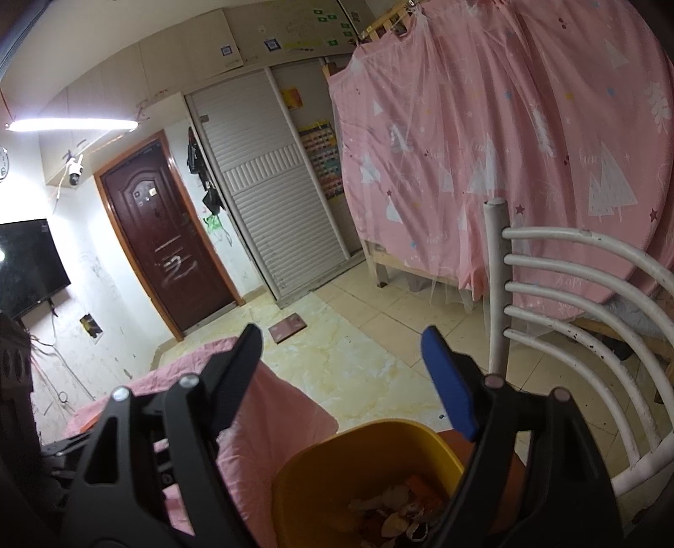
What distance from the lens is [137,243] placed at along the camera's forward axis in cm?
207.2

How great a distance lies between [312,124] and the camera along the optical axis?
2.057m

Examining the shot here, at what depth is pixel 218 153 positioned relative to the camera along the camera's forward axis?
1.722 metres

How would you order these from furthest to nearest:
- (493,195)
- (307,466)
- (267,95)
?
1. (267,95)
2. (493,195)
3. (307,466)

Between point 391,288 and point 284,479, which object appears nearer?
point 284,479

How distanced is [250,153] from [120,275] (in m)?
1.851

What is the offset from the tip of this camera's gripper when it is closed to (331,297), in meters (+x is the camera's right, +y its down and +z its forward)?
(-0.078, 0.213, 1.928)

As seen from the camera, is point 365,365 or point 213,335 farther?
point 213,335

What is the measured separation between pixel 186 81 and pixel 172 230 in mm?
1498

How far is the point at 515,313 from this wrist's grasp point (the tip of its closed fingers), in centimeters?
26.5

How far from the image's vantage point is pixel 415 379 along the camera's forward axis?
1.060m

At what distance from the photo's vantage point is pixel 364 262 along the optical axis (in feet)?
7.873

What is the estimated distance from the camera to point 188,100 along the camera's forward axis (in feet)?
4.896

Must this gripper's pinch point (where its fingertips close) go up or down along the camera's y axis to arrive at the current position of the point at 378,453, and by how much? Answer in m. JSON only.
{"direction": "down", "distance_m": 0.239}

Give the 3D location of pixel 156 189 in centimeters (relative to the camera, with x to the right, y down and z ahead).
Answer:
(-191.8, -79.2, 210.5)

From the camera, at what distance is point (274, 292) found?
2142 millimetres

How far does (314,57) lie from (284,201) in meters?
1.480

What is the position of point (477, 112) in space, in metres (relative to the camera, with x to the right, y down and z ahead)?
(0.507, -0.574, 0.749)

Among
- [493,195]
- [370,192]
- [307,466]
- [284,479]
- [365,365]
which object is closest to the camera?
[284,479]

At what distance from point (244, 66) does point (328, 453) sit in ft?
8.069

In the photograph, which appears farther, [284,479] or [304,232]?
[304,232]

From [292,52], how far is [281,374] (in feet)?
8.538

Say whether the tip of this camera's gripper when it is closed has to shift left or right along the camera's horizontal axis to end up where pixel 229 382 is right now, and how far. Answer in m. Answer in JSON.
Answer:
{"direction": "left", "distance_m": 0.040}

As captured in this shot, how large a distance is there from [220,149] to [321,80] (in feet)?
3.812

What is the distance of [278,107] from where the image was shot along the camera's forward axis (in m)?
1.850

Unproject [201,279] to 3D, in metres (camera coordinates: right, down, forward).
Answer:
(-1.479, 0.141, 2.470)

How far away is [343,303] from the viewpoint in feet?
6.230
